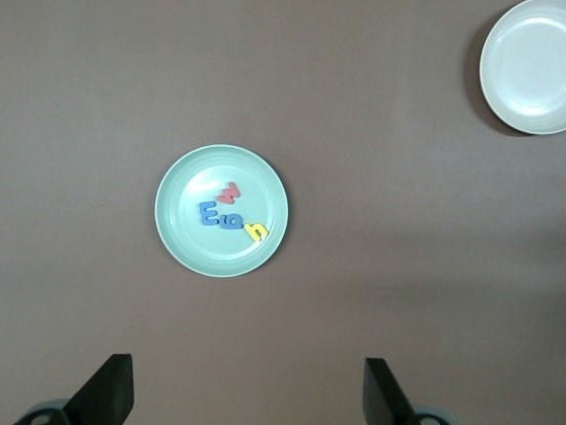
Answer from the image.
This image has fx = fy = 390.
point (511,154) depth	24.8in
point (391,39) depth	24.1in
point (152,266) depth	24.2in
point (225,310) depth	24.5in
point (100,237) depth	23.9in
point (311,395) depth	25.1in
